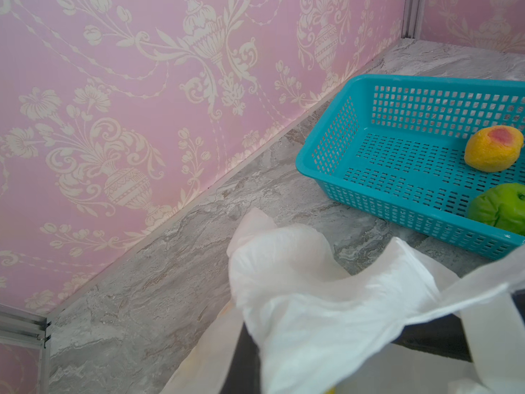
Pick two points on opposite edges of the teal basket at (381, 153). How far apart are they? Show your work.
True span ~ 26.8 cm
Edges: (447, 242), (455, 79)
Apparent span = sqrt((455 - 447)**2 + (242 - 79)**2) = 163 px
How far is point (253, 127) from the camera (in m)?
0.61
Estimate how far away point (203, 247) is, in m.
0.49
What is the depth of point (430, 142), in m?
0.48
